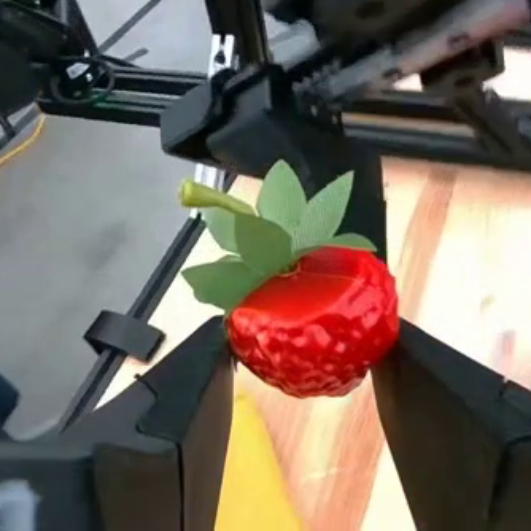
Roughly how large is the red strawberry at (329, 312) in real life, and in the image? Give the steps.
Real span ≈ 3.0 cm
Edge pixels: (264, 378), (381, 261)
Span in the image = √((381 − 264)² + (378 − 261)²) = 165 px
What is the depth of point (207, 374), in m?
0.075
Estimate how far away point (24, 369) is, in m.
1.354
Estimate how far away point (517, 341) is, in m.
0.318
